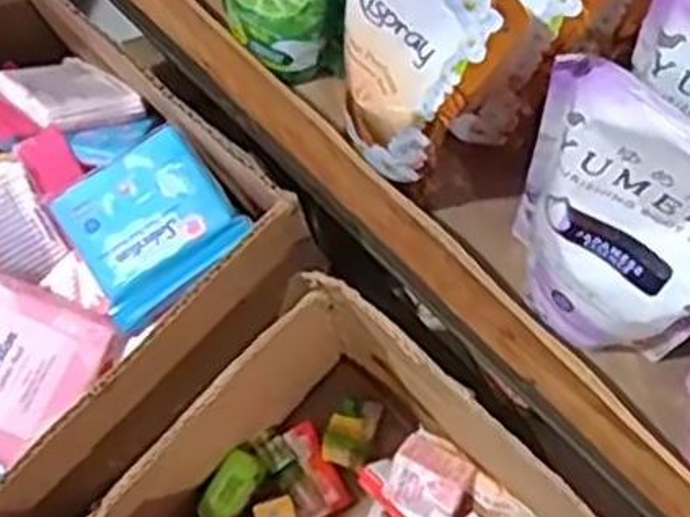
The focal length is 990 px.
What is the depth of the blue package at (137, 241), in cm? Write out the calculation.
Edges: (86, 269), (216, 179)
Physical span: about 9.7 cm
Span in pixels = sqrt((216 - 86)^2 + (269 - 179)^2) = 158 px
Depth = focal length * physical span / span in pixels = 990 * 9.7 / 158 = 60.8 cm
